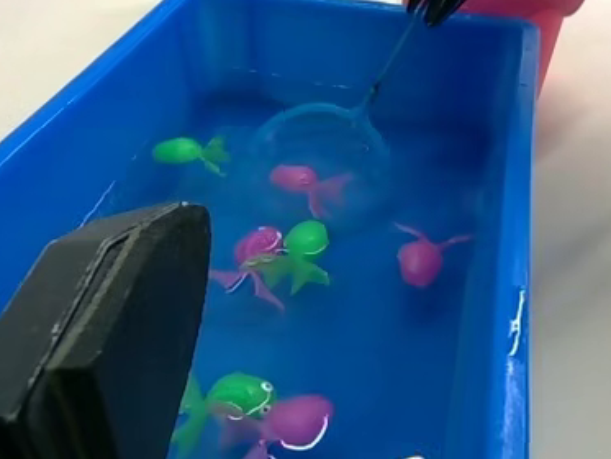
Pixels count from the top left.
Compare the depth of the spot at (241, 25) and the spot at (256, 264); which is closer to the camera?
Should be the spot at (256, 264).
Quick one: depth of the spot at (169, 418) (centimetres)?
Close to 8.1 cm.
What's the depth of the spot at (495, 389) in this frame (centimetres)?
14.0 cm, roughly.
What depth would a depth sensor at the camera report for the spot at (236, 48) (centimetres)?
35.5 cm or so.
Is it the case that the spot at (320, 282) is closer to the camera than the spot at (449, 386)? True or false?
false
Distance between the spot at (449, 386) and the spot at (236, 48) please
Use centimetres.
Close to 22.3 cm.
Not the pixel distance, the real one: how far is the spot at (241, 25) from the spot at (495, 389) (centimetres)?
About 26.5 cm, straight-line.
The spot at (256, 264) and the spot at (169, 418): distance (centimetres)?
Straight line: 18.5 cm.
